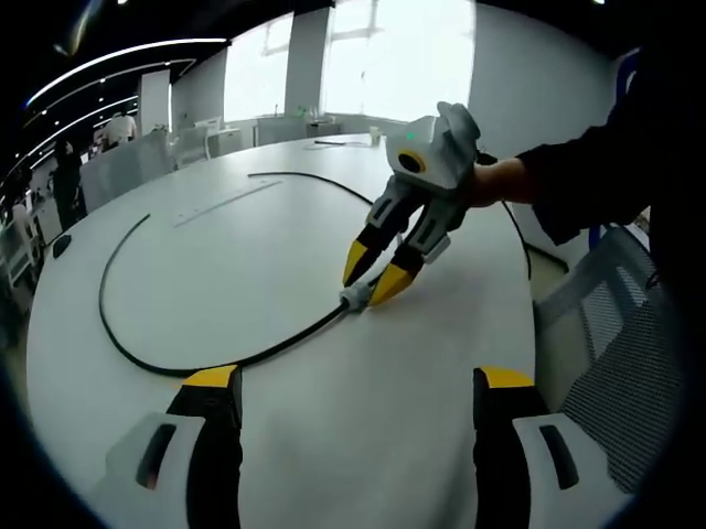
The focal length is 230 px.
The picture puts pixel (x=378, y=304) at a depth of 0.243 m.
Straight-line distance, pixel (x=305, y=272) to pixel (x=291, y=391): 0.148 m.
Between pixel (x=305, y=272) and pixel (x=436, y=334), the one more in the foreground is pixel (x=436, y=334).
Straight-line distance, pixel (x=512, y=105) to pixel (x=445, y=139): 2.412 m.
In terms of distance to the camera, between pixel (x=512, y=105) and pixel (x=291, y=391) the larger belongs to pixel (x=512, y=105).
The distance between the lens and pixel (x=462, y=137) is 0.154 m.
